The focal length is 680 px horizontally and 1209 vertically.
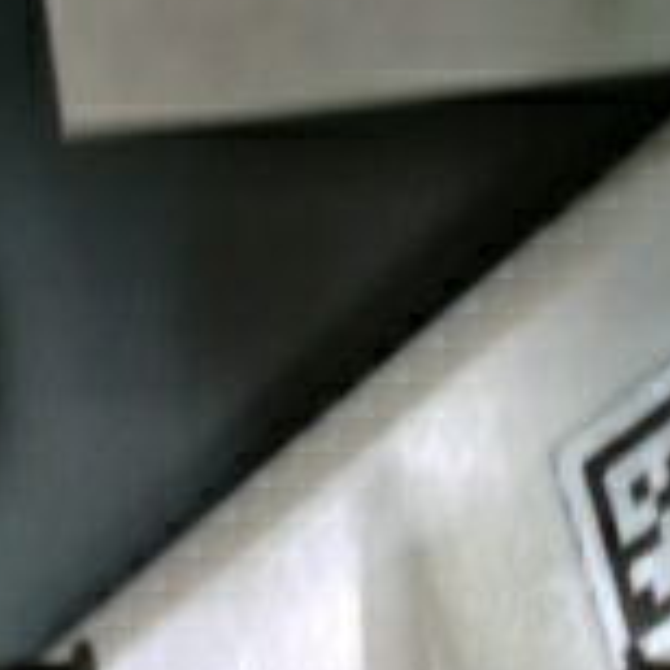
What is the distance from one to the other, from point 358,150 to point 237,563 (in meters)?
0.037

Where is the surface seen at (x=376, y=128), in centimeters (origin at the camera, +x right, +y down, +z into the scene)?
(0.6, -1.6, 9.5)

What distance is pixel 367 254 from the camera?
0.099 meters

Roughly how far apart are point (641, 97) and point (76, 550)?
92 mm

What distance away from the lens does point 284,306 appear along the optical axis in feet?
0.330

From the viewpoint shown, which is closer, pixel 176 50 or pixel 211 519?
pixel 176 50

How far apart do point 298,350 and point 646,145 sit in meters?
0.050

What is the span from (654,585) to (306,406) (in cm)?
5.2

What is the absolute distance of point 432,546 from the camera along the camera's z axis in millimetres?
97

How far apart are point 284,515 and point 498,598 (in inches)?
1.23

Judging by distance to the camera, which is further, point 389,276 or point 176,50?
point 389,276

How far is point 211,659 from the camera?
10.0 centimetres

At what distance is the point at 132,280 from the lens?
9.9cm

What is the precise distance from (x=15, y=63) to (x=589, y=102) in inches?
3.05

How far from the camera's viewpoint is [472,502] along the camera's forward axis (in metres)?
0.096

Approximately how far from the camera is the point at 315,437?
9.7cm

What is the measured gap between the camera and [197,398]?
0.339 ft

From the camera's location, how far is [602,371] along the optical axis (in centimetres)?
9.2

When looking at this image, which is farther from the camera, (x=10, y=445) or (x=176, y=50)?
(x=10, y=445)

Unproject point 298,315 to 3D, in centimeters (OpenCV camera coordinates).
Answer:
(-0.5, -0.2, 10.1)

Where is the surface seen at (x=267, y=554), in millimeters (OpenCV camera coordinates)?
(-10, 17, 97)
